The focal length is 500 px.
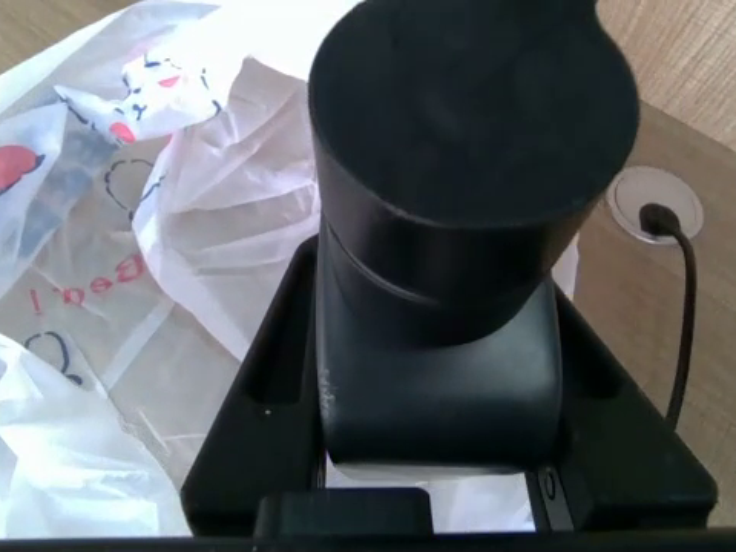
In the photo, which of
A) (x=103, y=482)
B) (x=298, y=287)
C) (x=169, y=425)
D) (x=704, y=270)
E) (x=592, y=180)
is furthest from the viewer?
(x=704, y=270)

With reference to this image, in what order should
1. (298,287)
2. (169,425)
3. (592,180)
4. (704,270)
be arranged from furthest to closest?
(704,270)
(169,425)
(298,287)
(592,180)

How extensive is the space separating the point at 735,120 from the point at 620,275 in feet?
0.42

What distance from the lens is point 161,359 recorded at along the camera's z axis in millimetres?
251

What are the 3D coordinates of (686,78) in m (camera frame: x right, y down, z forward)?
(0.202, -0.126, 0.314)

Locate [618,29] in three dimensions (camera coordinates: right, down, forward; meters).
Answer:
(0.163, -0.161, 0.322)

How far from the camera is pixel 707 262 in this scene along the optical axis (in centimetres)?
29.9

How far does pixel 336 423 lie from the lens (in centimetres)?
7.2

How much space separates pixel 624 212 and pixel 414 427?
292 mm

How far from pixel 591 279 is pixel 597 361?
223 millimetres

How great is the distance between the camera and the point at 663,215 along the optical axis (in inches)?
11.97

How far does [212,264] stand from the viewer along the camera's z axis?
0.859 feet

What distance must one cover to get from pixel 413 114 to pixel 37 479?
0.17 metres

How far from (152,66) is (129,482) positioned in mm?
178

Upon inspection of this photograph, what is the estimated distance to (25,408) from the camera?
0.15 meters

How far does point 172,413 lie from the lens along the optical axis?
24.0cm

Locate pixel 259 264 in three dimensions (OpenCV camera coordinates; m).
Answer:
(-0.058, -0.006, 0.266)

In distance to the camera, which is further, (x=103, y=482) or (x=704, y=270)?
(x=704, y=270)

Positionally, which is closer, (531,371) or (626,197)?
(531,371)

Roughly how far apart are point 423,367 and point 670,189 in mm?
319

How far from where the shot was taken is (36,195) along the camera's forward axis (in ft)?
0.80

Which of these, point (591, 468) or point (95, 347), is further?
point (95, 347)

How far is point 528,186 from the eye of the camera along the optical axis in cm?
4.5
